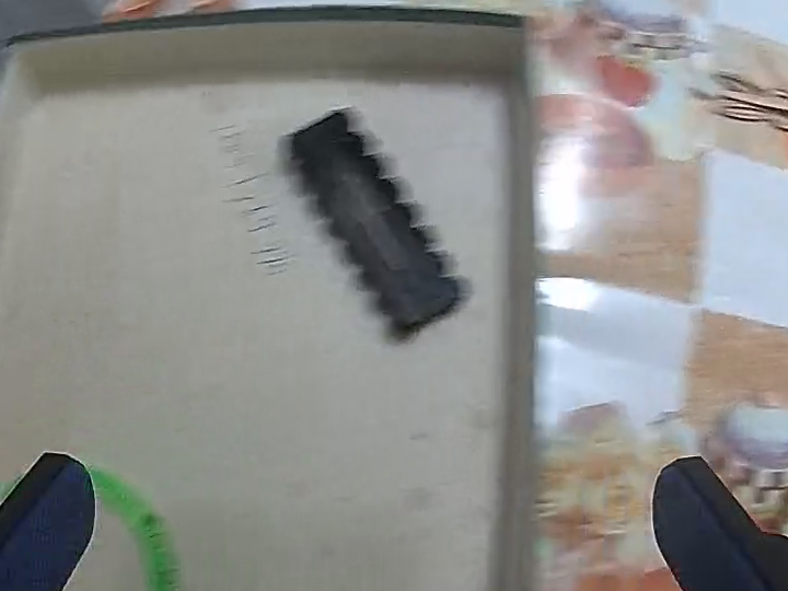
What gripper opening do I need for the black scalloped hair clip @ (361, 203)?

Around 23 mm across.

Calculate the distance from the black scalloped hair clip @ (361, 203) to the tray @ (148, 305).

Straight line: 76 mm.

If you measured the black scalloped hair clip @ (361, 203) with a tape, what would you get along its longest side?

Somewhere around 71 mm.

